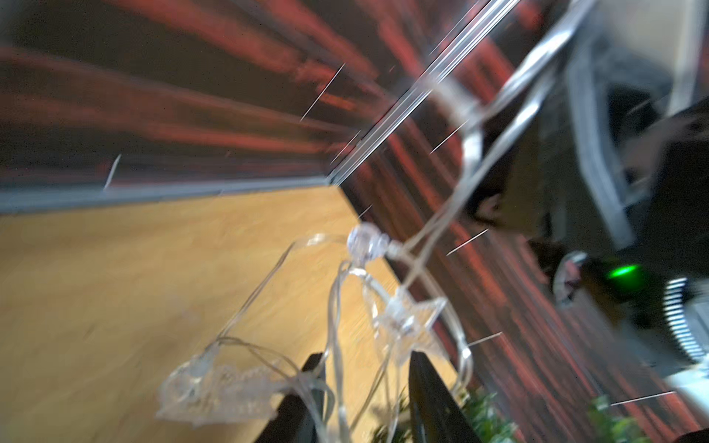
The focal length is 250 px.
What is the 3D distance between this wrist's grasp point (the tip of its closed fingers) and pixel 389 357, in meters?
0.435

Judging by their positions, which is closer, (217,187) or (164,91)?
(164,91)

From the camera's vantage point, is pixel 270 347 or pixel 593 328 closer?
pixel 270 347

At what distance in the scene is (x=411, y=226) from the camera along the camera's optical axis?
707mm

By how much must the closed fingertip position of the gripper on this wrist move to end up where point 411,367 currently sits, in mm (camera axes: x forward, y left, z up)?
(-12, -16, 5)

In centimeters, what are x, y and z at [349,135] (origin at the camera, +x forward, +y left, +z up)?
(61.0, 3.3, 20.5)

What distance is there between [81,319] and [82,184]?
14.6 cm

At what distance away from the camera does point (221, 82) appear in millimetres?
282

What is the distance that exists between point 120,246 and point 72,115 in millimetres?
132

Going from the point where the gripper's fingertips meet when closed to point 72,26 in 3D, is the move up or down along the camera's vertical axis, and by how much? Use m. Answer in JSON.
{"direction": "up", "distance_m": 0.183}

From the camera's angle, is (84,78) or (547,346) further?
(547,346)

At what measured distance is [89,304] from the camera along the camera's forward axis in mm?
243

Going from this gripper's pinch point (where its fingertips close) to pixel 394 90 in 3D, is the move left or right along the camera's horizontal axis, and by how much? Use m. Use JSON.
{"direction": "right", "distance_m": 0.072}

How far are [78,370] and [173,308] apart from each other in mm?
83

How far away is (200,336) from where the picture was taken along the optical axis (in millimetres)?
295

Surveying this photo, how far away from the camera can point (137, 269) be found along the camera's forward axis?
0.285m

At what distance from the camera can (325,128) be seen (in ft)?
1.662

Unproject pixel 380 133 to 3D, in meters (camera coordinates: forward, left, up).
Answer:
(0.678, -0.048, 0.231)

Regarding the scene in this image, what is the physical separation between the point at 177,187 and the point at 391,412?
1.599ft

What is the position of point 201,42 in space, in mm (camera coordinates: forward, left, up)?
(235, 153, 162)

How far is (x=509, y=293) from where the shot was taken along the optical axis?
2.022 feet

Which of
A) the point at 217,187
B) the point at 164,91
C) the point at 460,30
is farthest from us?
the point at 460,30

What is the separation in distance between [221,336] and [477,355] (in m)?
0.654

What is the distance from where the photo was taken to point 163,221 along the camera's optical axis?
33.2 centimetres

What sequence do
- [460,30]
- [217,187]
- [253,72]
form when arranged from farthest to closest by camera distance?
[460,30] → [217,187] → [253,72]

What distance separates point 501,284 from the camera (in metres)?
0.622

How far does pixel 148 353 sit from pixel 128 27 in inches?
10.95
